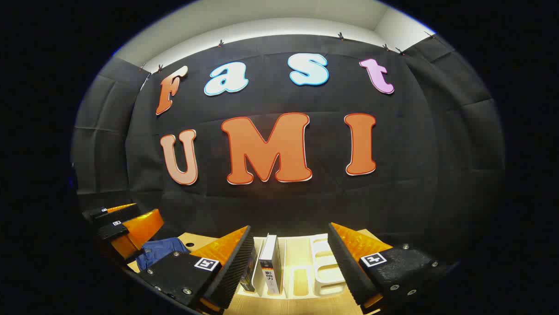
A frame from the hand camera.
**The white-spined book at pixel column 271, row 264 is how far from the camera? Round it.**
About 25 cm.

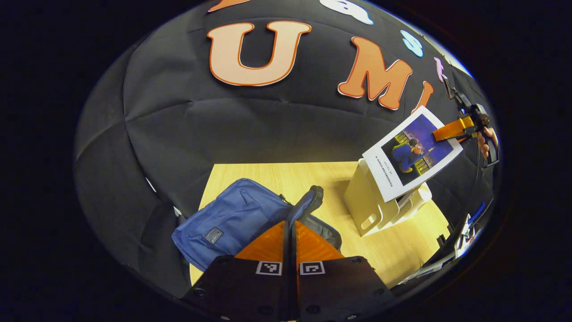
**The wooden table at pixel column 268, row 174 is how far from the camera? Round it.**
About 64 cm.

